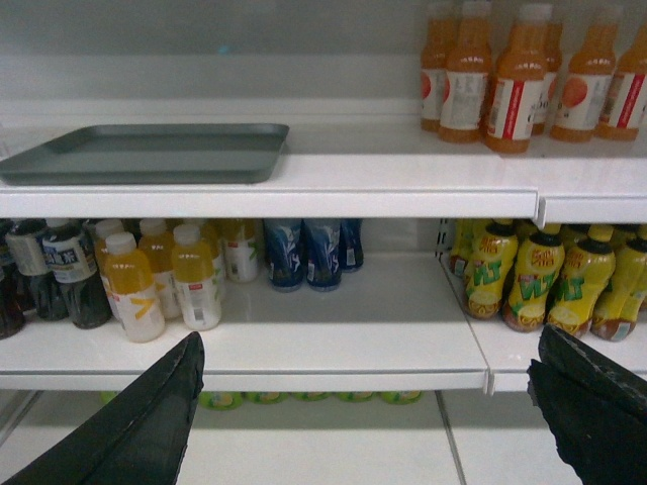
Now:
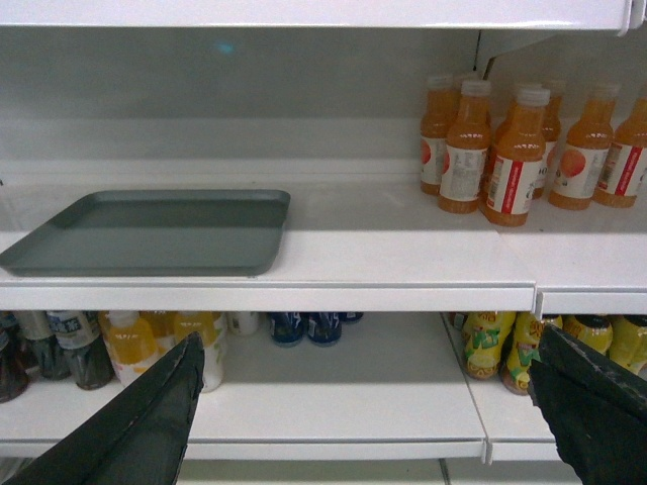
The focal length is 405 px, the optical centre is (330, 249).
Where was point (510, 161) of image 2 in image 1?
[511, 81]
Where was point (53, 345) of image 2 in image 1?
[49, 283]
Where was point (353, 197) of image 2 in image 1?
[352, 133]
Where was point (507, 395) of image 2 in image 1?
[509, 332]
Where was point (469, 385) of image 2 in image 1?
[470, 324]
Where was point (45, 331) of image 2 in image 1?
[42, 267]
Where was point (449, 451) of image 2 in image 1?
[450, 381]
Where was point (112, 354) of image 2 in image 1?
[109, 288]
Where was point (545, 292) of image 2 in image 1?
[548, 199]
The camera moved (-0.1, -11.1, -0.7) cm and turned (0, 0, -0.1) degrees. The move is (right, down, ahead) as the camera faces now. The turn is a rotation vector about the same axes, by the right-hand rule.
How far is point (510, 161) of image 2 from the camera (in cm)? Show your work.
Same point in image 1: (511, 81)
Lens distortion: small
Corrected for the turn = (511, 81) rotated by (0, 0, 0.1) degrees = (511, 81)
Shift in y = 81 - 161 = -80 px
Pixels from centre = 81 - 249 = -168 px
Depth = (focal length * move down - pixels from centre * move ahead) / shift = (405 * (-11.1) - (-168) * (-0.7)) / (-80) = (-4495.5 - 117.6) / (-80) = -4613.1 / (-80) = 57.7 cm
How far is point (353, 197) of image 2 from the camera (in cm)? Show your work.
Same point in image 1: (352, 133)
Lens distortion: small
Corrected for the turn = (352, 133) rotated by (0, 0, 0.1) degrees = (352, 133)
Shift in y = 133 - 197 = -64 px
Pixels from centre = 133 - 249 = -116 px
Depth = (focal length * move down - pixels from centre * move ahead) / shift = (405 * (-11.1) - (-116) * (-0.7)) / (-64) = (-4495.5 - 81.2) / (-64) = -4576.7 / (-64) = 71.5 cm
